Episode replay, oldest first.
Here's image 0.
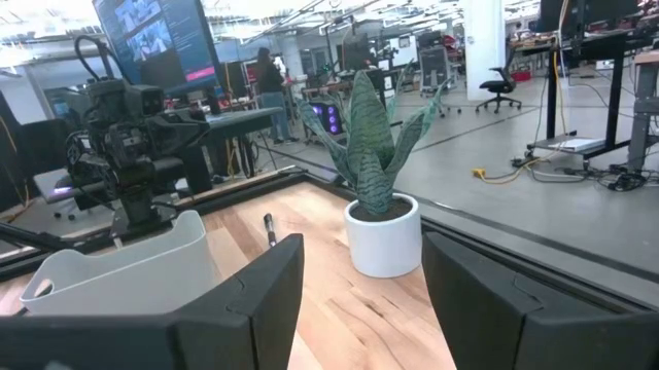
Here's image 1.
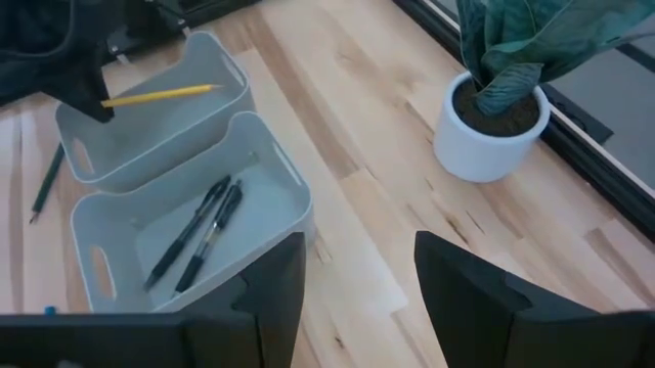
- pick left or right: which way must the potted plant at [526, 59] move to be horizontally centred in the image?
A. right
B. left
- B
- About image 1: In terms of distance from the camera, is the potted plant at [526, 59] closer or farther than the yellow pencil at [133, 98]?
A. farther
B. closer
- B
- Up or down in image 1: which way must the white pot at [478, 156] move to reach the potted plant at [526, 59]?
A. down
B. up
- B
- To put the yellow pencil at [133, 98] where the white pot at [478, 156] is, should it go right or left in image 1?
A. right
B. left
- A
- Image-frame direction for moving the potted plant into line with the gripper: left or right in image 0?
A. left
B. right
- A
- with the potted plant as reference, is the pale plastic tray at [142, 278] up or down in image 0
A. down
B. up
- A
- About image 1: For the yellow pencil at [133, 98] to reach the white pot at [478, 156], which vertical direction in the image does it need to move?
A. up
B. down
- B
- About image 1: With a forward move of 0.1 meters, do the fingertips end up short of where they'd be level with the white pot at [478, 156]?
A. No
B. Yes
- B
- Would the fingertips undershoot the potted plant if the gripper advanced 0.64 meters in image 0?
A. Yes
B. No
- B
